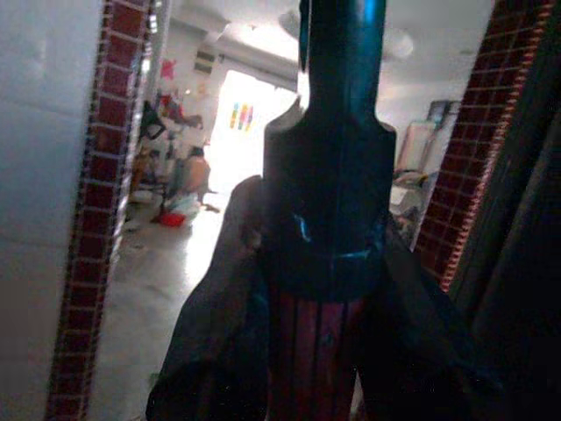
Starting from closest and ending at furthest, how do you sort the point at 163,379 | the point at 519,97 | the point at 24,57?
1. the point at 163,379
2. the point at 24,57
3. the point at 519,97

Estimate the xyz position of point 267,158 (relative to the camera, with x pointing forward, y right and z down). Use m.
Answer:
(0.064, -0.003, -0.009)

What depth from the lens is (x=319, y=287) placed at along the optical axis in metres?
0.06

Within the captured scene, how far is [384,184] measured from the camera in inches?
2.45

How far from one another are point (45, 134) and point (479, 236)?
110.3 cm

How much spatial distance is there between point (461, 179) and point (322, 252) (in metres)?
1.17

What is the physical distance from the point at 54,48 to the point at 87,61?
4.9cm

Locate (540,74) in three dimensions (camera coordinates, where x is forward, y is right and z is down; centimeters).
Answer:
(100.8, 73.5, -38.3)

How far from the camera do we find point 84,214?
2.159ft

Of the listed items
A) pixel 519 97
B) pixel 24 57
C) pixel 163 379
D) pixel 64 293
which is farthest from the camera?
pixel 519 97

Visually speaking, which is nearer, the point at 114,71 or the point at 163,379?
the point at 163,379

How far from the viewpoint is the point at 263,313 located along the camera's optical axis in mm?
63

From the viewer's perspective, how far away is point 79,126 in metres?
0.62

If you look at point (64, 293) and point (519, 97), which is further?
point (519, 97)

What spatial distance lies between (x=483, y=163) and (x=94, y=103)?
1.02 metres

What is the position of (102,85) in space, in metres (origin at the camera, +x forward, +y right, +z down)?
(0.620, -0.314, -0.215)

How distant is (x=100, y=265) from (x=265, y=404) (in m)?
0.72

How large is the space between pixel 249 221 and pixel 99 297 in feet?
2.42

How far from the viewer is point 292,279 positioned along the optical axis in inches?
2.58

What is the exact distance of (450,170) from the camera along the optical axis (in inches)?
44.69

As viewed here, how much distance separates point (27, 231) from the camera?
2.099 ft

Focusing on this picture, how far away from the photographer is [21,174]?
24.23 inches

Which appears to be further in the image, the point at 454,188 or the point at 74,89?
the point at 454,188
